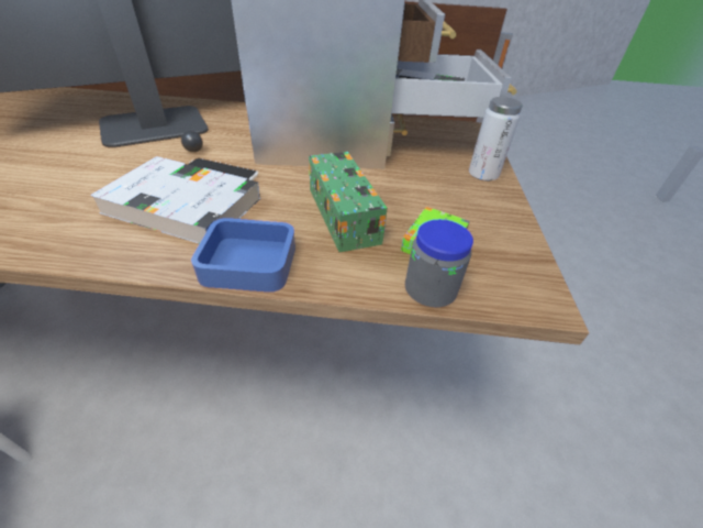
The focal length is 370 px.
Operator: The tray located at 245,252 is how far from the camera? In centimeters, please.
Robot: Around 54.6 centimetres.
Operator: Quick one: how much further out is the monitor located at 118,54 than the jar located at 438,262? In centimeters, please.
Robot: Around 29.2 centimetres.
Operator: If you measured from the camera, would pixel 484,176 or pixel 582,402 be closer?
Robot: Pixel 484,176.
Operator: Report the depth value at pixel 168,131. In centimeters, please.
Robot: Around 82.4 centimetres.
